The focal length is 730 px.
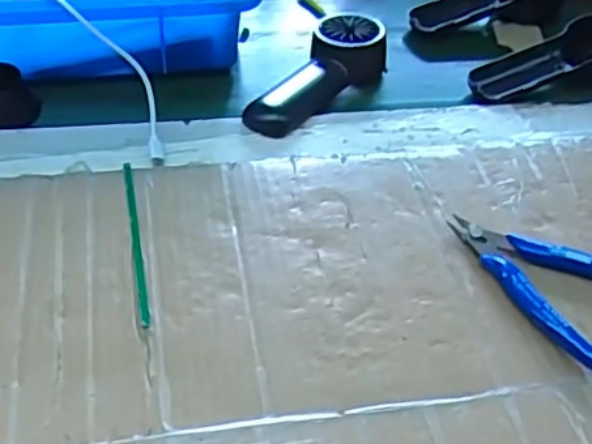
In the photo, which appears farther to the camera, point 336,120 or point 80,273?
point 336,120

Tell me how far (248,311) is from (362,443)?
9.8cm

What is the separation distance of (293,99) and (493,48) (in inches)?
8.03

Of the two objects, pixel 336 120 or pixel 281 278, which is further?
pixel 336 120

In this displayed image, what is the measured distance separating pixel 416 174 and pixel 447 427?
0.189 meters

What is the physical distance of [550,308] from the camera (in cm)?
42.5

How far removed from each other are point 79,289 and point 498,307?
0.246 m

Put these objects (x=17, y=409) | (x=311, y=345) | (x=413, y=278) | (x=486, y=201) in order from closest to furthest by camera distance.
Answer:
(x=17, y=409) → (x=311, y=345) → (x=413, y=278) → (x=486, y=201)

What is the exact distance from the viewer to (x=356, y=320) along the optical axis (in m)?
0.421

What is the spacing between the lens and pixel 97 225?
0.452 m

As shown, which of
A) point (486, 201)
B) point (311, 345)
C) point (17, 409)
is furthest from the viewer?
point (486, 201)

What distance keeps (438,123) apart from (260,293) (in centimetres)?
21.3

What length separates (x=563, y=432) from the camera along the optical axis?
1.268 ft

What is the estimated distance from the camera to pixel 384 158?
0.518m

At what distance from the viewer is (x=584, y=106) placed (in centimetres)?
58.1

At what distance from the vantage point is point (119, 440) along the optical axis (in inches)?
14.29

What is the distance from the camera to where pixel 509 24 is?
666 mm

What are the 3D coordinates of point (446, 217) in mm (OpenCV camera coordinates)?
(98, -3, 482)

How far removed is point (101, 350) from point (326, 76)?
287 mm

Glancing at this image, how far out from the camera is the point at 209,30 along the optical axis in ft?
1.826

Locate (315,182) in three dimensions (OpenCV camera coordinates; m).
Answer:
(0.013, -0.027, 0.496)

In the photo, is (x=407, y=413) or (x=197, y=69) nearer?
(x=407, y=413)

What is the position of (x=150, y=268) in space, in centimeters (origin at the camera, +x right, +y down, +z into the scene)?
(-8.6, 2.8, 43.4)
